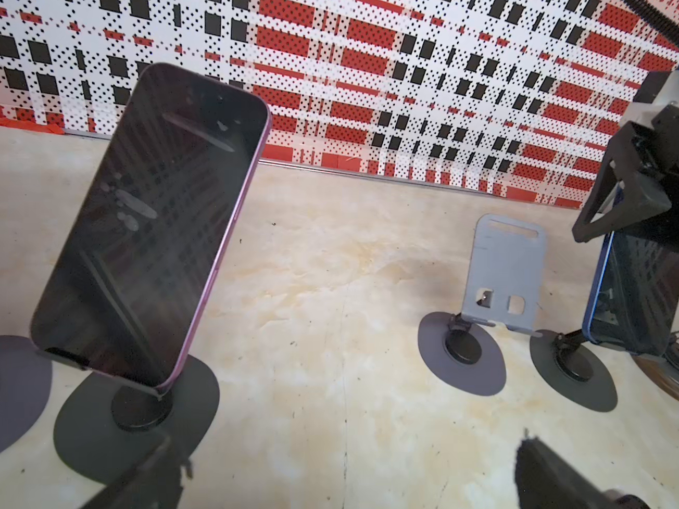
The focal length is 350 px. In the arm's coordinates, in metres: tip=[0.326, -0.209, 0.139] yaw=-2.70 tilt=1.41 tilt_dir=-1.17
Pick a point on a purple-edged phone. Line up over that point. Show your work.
Purple-edged phone: at (117, 315)
Where the gripper would land: below the image
Gap right in the image: about -0.099 m
Gap up in the image: about 0.076 m
Image right, in the arm's axes = (cos(yaw), sin(yaw)) = (cos(-2.70), sin(-2.70)) = (-0.904, -0.427)
Image up, in the arm's axes = (-sin(yaw), cos(yaw)) = (0.427, -0.904)
Move = gap right * image right + gap up * image up = -0.099 * (-0.904, -0.427) + 0.076 * (0.427, -0.904) = (0.122, -0.026) m
Target = tip + move = (0.326, -0.209) + (0.122, -0.026) = (0.448, -0.235) m
Length of the move = sqrt(0.122^2 + (-0.026)^2) = 0.125 m
Lined up to begin with (within 0.02 m)? 0.125 >= 0.02, so no
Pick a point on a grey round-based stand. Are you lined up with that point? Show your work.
Grey round-based stand: at (99, 449)
Where the gripper would land: below the image
Gap right in the image: about -0.108 m
Gap up in the image: about 0.055 m
Image right, in the arm's axes = (cos(yaw), sin(yaw)) = (cos(-2.70), sin(-2.70)) = (-0.904, -0.427)
Image up, in the arm's axes = (-sin(yaw), cos(yaw)) = (0.427, -0.904)
Move = gap right * image right + gap up * image up = -0.108 * (-0.904, -0.427) + 0.055 * (0.427, -0.904) = (0.121, -0.004) m
Target = tip + move = (0.326, -0.209) + (0.121, -0.004) = (0.447, -0.213) m
Length of the move = sqrt(0.121^2 + (-0.004)^2) = 0.121 m
Lined up (within 0.02 m)? 0.121 >= 0.02, so no
